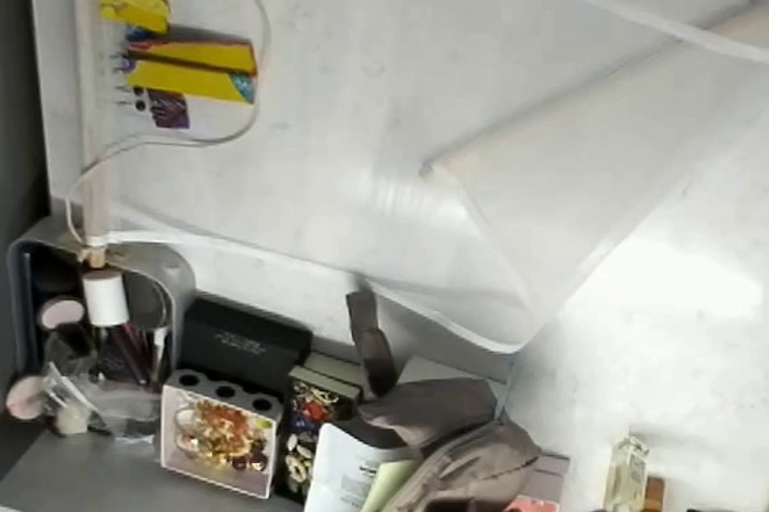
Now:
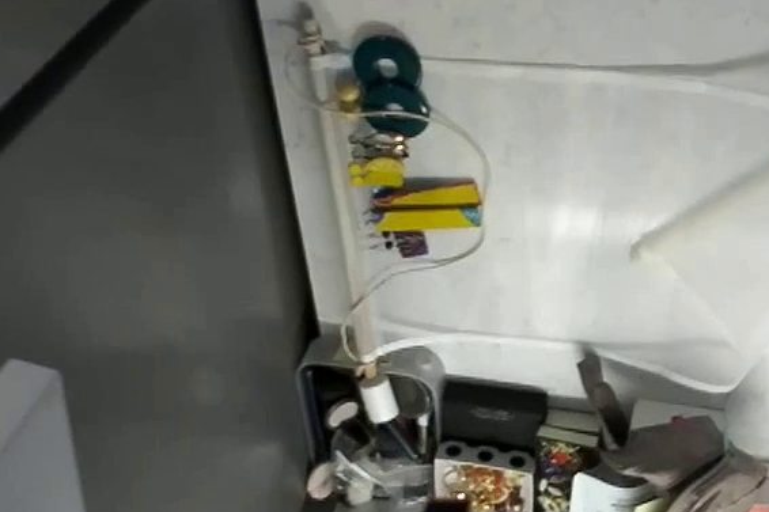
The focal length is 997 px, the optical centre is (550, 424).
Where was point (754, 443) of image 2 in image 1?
[538, 430]
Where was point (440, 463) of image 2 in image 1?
[171, 393]
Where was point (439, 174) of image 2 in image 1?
[210, 26]
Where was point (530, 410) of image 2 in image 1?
[287, 346]
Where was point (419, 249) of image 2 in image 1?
[177, 119]
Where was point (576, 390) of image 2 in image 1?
[344, 332]
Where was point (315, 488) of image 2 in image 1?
[17, 404]
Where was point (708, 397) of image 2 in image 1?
[490, 361]
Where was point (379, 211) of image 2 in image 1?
[131, 57]
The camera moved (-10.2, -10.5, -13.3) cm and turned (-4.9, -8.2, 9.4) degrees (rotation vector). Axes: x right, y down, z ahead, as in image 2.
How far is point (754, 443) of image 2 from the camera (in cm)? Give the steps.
In image 1: (538, 430)
Lens distortion: small
Without the rotation = (538, 430) rotated by (4.9, 8.2, -9.4) degrees = (675, 335)
Disparity in y = 335 - 443 = -108 px
Pixels from centre = 335 - 424 = -89 px
Depth = (focal length * move down - pixels from centre * move ahead) / disparity = (997 * (-10.5) - (-89) * (-13.3)) / (-108) = (-10468.5 - 1183.7) / (-108) = -11652.2 / (-108) = 107.9 cm
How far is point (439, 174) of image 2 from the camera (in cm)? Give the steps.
In image 1: (210, 26)
Lens distortion: small
Without the rotation = (210, 26) rotated by (4.9, 8.2, -9.4) degrees = (287, -7)
Disparity in y = -7 - 174 = -181 px
Pixels from centre = -7 - 424 = -431 px
Depth = (focal length * move down - pixels from centre * move ahead) / disparity = (997 * (-10.5) - (-431) * (-13.3)) / (-181) = (-10468.5 - 5732.3) / (-181) = -16200.8 / (-181) = 89.5 cm
